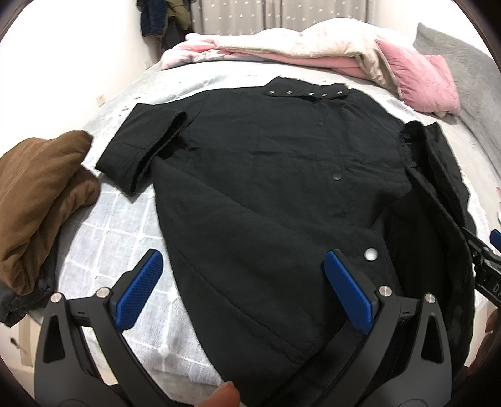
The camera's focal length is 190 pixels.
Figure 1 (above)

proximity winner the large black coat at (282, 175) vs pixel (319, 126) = The large black coat at (282, 175).
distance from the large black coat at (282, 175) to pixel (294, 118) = 0.171 metres.
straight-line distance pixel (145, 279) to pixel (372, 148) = 0.401 metres.
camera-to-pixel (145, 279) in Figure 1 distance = 0.086 metres.
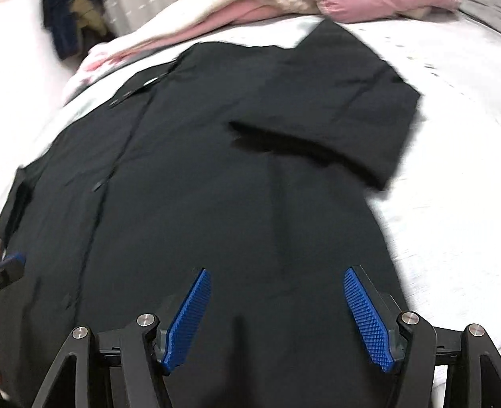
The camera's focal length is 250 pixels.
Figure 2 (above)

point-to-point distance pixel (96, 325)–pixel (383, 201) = 0.272 metres.
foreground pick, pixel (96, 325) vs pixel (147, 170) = Pixel (96, 325).
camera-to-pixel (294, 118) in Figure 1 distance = 0.361 metres.
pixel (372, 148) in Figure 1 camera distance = 0.306 metres.
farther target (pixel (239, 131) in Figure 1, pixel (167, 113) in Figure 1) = Pixel (239, 131) in Figure 1.
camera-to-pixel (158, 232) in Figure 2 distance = 0.207 metres.
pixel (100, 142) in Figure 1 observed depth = 0.366 metres.
